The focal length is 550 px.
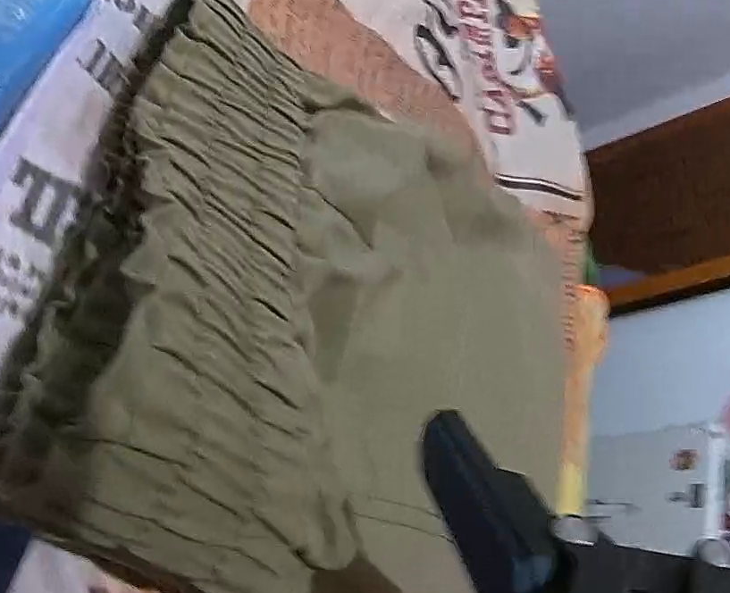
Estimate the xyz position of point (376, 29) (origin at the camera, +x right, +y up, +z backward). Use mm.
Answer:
(14, 178, -341)

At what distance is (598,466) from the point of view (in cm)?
103.7

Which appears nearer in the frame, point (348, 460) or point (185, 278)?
point (185, 278)

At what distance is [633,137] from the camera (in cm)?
216.0

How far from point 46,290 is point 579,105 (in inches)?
96.86

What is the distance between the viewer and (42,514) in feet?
0.219

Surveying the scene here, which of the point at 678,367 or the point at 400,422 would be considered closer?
the point at 400,422

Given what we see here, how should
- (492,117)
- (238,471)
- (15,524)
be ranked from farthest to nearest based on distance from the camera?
(492,117)
(238,471)
(15,524)

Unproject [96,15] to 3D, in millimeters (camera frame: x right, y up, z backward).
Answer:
(-85, 94, -148)

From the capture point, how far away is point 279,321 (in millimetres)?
119

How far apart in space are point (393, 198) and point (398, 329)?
0.156 feet

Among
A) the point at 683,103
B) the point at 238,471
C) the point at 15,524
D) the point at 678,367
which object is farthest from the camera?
the point at 683,103

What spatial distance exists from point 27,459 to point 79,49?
0.125 m

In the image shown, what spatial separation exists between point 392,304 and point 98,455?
4.92 inches

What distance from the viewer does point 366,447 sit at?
0.156 meters

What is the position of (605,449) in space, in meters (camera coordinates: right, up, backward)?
(0.520, -0.317, -1.054)

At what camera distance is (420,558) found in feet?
0.519

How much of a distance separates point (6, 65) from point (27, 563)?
0.417 feet

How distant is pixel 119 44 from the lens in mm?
151

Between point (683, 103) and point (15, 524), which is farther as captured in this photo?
point (683, 103)

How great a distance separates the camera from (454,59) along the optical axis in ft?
1.307

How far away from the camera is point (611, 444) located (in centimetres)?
104.9

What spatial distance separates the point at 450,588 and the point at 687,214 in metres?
2.197
